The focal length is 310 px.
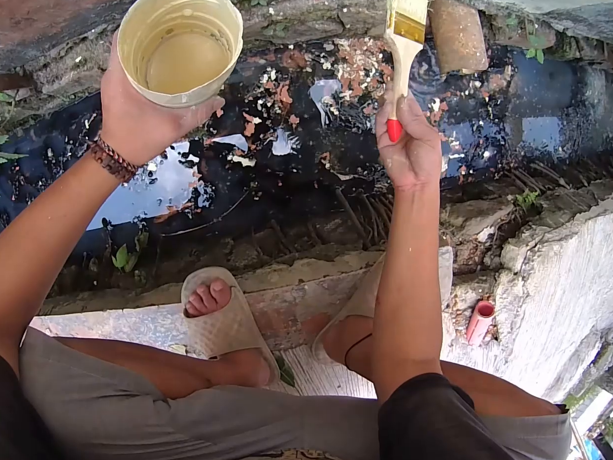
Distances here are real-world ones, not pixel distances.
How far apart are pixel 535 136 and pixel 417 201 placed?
837 mm

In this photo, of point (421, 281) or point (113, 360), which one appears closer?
point (113, 360)

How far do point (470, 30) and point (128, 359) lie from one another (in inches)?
28.77

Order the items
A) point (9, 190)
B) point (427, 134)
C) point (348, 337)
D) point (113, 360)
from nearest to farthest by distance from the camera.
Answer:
point (113, 360), point (427, 134), point (348, 337), point (9, 190)

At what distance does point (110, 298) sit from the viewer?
512 mm

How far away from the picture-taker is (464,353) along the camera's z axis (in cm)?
64.1

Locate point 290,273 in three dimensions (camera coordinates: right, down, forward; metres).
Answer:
(-0.027, 0.076, 0.535)

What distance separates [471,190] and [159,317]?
0.808 m

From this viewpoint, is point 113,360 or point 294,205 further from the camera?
point 294,205

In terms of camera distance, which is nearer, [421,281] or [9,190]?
[421,281]

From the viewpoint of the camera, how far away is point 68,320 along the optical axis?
1.534 feet

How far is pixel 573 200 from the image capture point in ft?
2.117

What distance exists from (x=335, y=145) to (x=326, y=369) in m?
0.502

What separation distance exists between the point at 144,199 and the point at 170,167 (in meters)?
0.108

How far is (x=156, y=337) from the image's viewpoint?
50.8 cm

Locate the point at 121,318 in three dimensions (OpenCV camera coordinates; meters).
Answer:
(-0.344, 0.174, 0.484)

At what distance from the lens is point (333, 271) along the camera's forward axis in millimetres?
518

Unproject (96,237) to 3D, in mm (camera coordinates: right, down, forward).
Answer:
(-564, 31, 686)

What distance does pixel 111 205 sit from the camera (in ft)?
2.174

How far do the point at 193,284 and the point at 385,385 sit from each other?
13.14 inches

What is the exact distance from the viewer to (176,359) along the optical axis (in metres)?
0.324

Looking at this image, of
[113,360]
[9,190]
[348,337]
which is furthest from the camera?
[9,190]

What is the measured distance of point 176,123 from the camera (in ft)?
0.728
